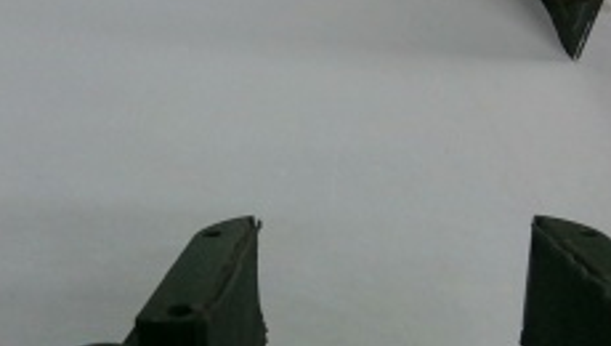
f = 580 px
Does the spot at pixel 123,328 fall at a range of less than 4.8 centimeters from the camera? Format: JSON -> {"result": false}
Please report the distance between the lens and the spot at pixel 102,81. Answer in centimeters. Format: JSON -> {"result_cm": 17.2}
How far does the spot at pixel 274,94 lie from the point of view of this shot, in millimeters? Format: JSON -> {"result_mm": 193}
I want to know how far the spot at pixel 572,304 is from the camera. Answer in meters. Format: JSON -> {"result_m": 0.083}
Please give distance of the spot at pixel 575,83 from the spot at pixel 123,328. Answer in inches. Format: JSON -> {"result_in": 9.3}
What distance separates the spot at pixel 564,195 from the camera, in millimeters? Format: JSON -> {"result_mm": 201}
